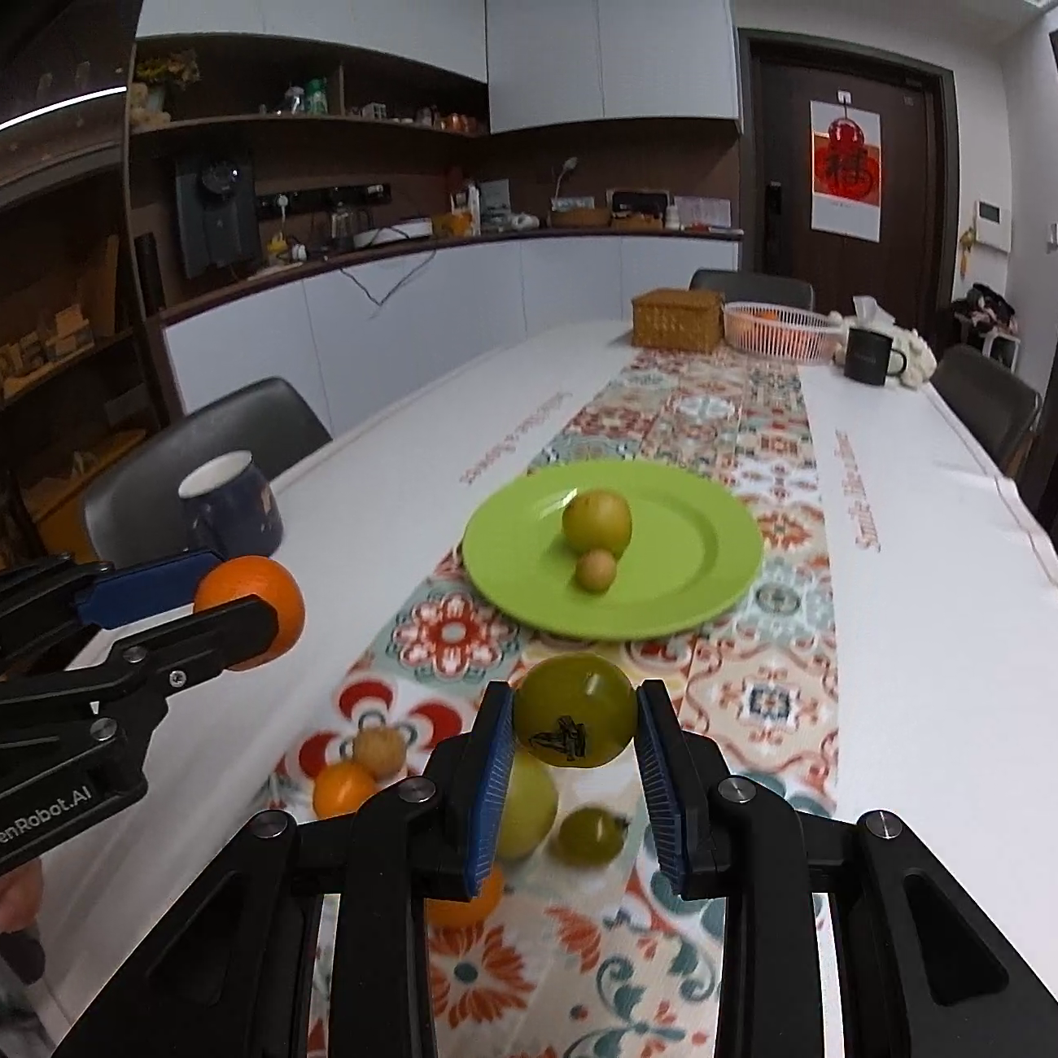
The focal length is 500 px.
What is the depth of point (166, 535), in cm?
42.2
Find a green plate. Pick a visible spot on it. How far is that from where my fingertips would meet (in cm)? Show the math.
Where the fingertips would meet: at (578, 699), depth ≈ 12.9 cm
Green plate: at (691, 560), depth ≈ 35.7 cm
Ahead = object depth − fingertip depth = 35.7 − 12.9 = 22.8 cm
Right of the fingertips ≈ 8.3 cm
Down from the fingertips ≈ -3.7 cm
Total distance = √(ahead² + right² + down²) = √(22.8² + 8.3² + (-3.7)²) = 24.5 cm
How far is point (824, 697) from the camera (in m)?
0.259
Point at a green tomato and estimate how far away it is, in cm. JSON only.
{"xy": [592, 835], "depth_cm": 18.6}
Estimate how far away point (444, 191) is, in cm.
180.4
